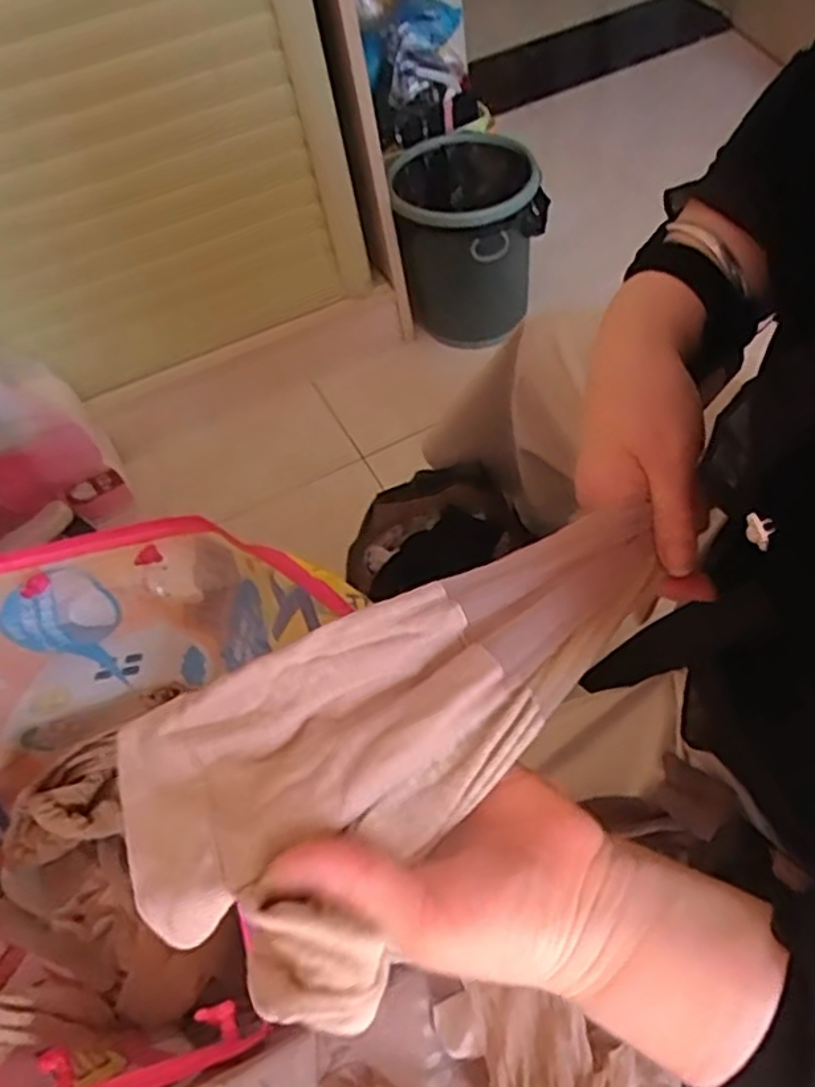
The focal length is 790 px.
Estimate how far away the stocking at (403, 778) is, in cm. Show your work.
Edge pixels: (633, 505), (282, 1023)
Real span ≈ 23.1 cm
Span in the image = √((633 - 282)² + (1023 - 505)²) = 626 px
Depth = focal length · real span / span in the image = 790 · 23.1 / 626 = 29.2 cm
